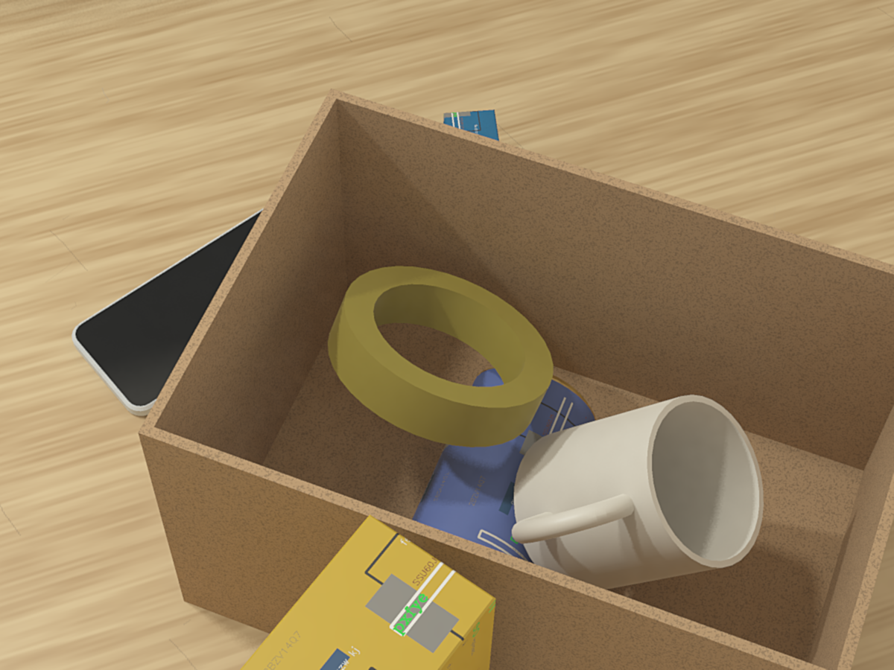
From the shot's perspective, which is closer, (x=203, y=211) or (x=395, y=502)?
(x=395, y=502)

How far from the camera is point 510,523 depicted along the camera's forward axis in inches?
32.28

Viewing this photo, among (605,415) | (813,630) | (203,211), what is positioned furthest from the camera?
(203,211)

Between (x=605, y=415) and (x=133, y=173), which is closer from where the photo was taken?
(x=605, y=415)

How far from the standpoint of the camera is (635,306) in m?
0.866

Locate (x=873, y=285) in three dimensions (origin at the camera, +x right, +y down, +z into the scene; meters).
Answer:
(0.191, -0.022, 0.784)

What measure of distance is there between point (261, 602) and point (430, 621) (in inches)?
8.30

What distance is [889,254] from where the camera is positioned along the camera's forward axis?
98.6 cm

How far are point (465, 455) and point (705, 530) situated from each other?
0.119 m

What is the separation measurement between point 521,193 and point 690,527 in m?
0.177

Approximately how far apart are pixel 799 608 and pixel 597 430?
0.508 ft

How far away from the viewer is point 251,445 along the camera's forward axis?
87.4cm

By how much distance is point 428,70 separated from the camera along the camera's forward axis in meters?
1.054

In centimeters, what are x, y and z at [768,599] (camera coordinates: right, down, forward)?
(15.9, 13.1, 86.9)

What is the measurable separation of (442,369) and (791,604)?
0.719 feet

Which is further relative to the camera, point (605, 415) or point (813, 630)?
point (605, 415)

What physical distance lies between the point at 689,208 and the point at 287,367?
0.748 ft

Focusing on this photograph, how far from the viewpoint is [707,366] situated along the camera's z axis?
0.885m

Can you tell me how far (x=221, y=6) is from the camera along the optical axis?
108.0 centimetres

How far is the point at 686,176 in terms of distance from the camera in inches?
39.93

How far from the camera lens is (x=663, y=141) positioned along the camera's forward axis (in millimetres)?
1028

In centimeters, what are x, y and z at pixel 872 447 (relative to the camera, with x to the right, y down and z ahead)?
(21.5, 5.7, 88.8)

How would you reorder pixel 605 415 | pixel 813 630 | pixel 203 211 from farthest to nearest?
pixel 203 211
pixel 605 415
pixel 813 630
